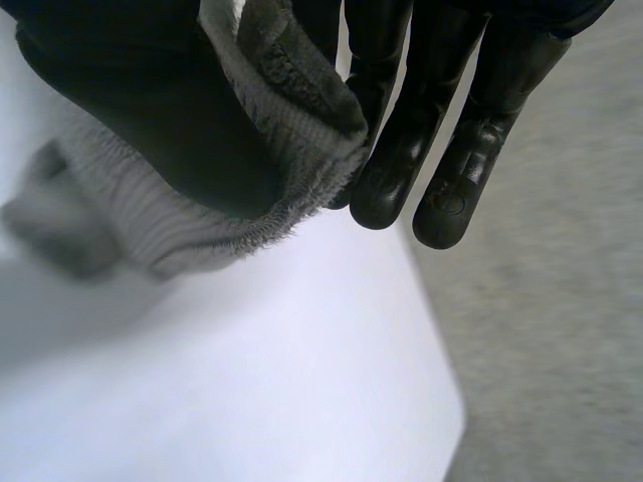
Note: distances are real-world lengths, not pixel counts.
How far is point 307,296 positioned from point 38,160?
0.975 ft

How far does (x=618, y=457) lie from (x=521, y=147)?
537mm

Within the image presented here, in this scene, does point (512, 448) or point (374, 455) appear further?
point (512, 448)

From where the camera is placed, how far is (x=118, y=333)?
0.286 metres

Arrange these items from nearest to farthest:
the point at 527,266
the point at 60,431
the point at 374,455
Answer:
1. the point at 60,431
2. the point at 374,455
3. the point at 527,266

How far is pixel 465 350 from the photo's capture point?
0.755m

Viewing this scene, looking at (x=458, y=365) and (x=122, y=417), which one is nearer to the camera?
(x=122, y=417)

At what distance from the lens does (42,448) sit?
23.7cm

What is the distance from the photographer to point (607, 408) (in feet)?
2.119

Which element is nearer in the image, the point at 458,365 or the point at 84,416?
the point at 84,416

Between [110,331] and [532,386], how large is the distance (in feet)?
2.314

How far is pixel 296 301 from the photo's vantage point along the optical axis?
454 millimetres

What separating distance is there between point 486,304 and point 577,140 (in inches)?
12.26

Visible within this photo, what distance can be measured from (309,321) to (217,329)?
0.443 feet

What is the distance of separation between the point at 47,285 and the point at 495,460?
821 mm

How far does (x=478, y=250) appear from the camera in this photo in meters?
0.714

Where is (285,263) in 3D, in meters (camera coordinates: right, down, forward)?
(-0.037, 0.030, 0.457)

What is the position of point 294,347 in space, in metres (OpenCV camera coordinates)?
(-0.025, 0.119, 0.428)

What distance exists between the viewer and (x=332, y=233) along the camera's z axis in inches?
22.01

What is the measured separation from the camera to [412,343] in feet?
2.190

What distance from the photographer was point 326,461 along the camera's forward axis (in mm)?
416

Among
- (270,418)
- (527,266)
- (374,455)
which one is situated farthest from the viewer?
(527,266)

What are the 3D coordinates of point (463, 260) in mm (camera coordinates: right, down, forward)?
(269, 42, 731)
